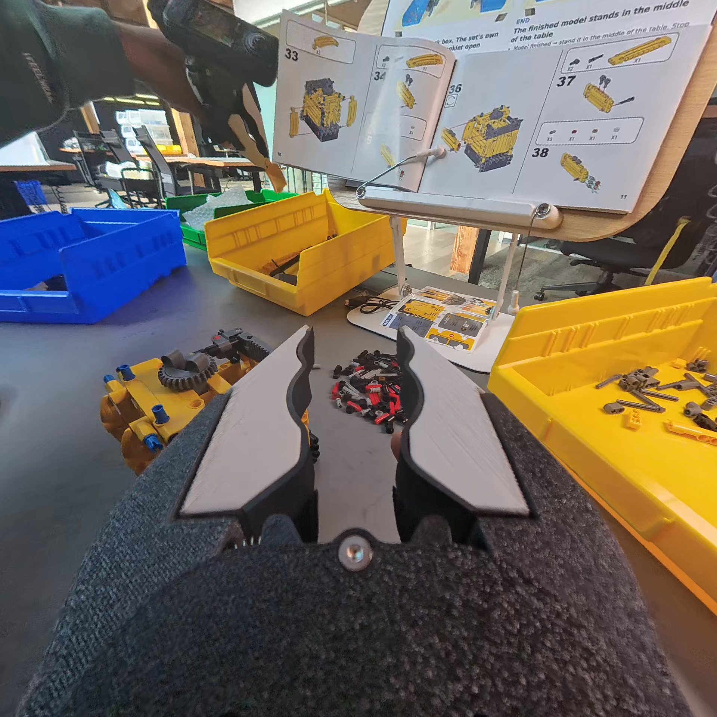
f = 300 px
- Give the depth of the point at [430, 297] relative to the camera. (Unit: mm) Use a full sentence.
- The estimated depth of the point at [430, 297] from the camera is 479 mm.
- camera to the point at [301, 77] distance pls
(Unit: mm) Use a full sentence.
- The point at [301, 77] is at a depth of 327 mm.
- How much more distant from the viewpoint is the point at [244, 43] than the point at [394, 646] (mm)? Use a full sentence.
- The additional distance from the camera to the point at [244, 43], beyond the point at [394, 646], is 265 mm.
